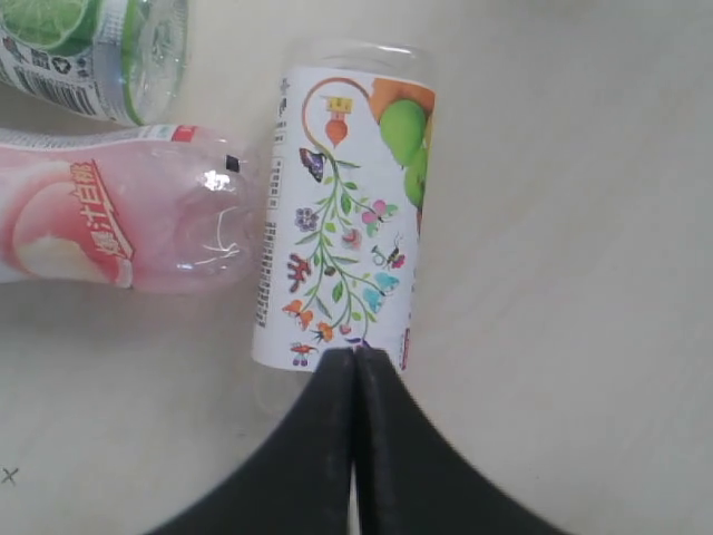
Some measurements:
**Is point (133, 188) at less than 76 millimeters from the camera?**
No.

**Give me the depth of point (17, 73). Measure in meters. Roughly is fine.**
Around 0.19 meters.

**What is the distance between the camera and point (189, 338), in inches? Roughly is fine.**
Around 10 inches.

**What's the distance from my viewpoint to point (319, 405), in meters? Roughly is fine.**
Around 0.09 meters.

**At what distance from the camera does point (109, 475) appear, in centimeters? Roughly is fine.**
Around 26 centimeters.

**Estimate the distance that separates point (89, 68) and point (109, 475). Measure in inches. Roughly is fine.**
Around 7 inches.

